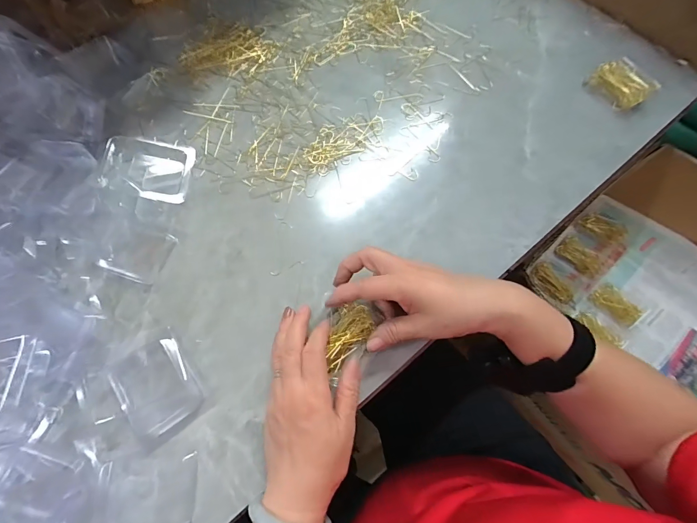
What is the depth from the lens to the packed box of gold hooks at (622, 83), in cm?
43.7
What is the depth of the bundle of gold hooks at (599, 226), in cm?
61.7
